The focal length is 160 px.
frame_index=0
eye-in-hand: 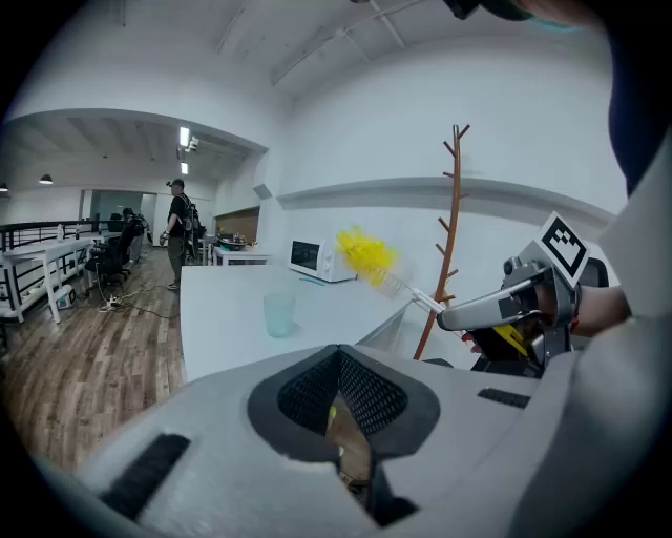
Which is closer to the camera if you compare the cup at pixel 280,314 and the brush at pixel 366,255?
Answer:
the brush
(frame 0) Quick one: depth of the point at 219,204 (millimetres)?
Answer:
about 4491 millimetres
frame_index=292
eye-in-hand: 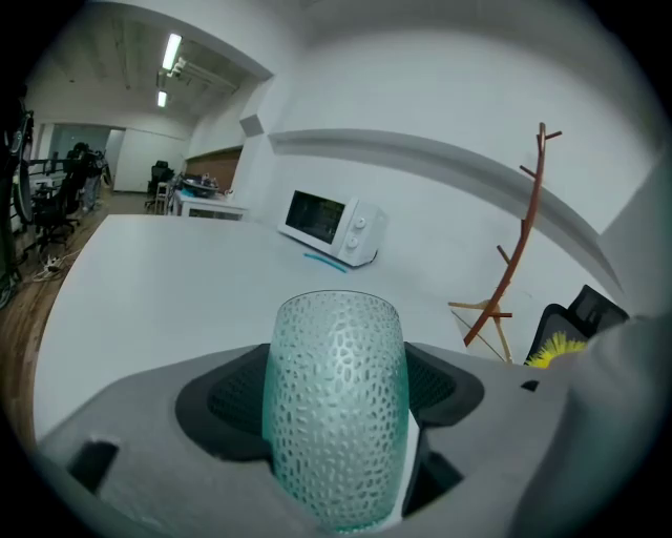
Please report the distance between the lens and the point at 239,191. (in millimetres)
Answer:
about 1422 millimetres
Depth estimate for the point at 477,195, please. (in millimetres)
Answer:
about 652 millimetres
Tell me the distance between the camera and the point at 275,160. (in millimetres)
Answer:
about 1376 millimetres
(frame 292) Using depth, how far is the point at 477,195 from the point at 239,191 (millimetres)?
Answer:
about 1988 millimetres
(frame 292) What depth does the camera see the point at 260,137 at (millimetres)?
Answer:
about 1230 millimetres
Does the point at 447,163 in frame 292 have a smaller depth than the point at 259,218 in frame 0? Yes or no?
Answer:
yes
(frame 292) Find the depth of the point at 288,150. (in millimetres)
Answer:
about 1286 millimetres
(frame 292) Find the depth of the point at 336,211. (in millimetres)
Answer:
about 583 millimetres
